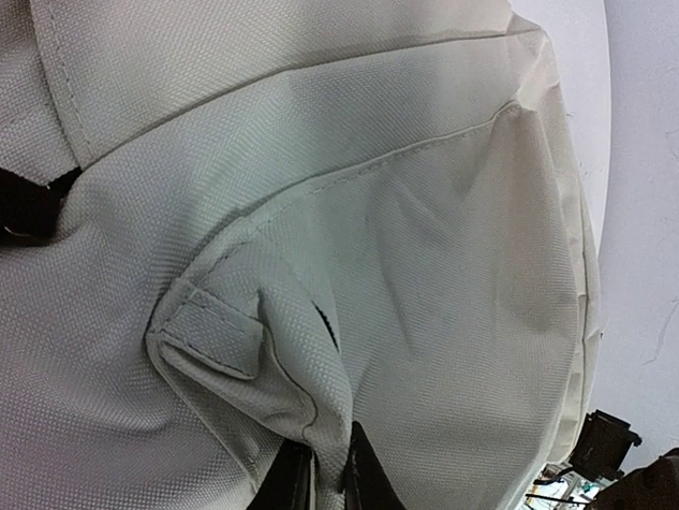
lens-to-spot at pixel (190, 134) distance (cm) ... 6.7
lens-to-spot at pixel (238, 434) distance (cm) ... 7.9
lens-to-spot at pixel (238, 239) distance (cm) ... 7.9
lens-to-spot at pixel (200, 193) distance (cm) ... 7.2
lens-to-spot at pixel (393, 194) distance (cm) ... 11.5
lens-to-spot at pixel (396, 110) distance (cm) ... 11.2
